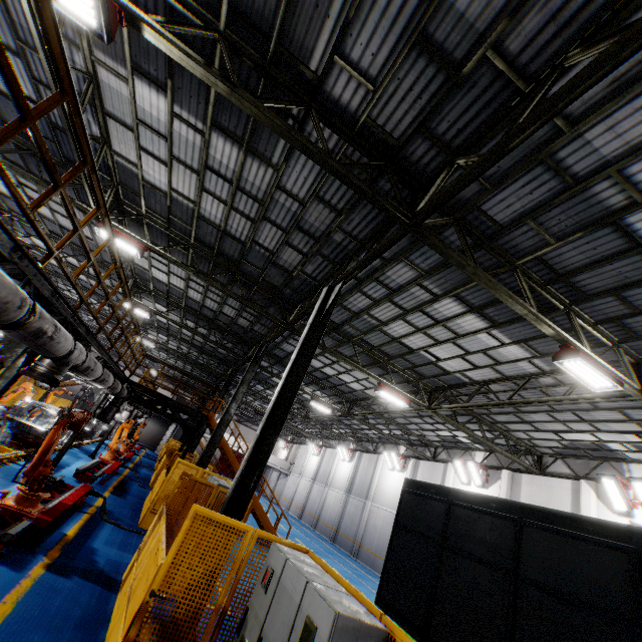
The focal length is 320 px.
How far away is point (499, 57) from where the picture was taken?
4.62m

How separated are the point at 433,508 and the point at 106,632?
25.3ft

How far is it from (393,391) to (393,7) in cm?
1241

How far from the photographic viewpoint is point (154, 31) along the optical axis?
5.11 metres

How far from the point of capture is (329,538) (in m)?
28.4

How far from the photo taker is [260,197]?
892 centimetres

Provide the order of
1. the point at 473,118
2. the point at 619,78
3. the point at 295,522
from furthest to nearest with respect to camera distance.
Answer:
the point at 295,522 > the point at 473,118 > the point at 619,78

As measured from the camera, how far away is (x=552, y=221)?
21.0 feet

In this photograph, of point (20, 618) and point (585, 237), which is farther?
point (585, 237)

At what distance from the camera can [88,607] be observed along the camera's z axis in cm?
549

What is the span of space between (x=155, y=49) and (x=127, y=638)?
9.79m

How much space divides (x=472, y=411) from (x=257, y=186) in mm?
14169

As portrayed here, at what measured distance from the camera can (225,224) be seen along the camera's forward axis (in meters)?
10.5

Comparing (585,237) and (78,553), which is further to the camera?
(78,553)

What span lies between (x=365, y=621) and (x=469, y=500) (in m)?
6.42

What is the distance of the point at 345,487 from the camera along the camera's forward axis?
30.4m

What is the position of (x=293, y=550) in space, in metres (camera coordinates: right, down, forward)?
(-0.41, 3.42, 4.79)

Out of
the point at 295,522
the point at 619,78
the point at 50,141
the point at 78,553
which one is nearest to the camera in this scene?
the point at 619,78

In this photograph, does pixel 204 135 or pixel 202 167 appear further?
pixel 202 167

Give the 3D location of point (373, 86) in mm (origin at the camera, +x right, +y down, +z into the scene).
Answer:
(913, -4059, 5562)

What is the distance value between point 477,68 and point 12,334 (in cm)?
746

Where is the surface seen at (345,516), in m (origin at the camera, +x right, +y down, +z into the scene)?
(2.18, 17.31, 28.48)

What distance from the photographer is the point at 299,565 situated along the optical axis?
404 centimetres
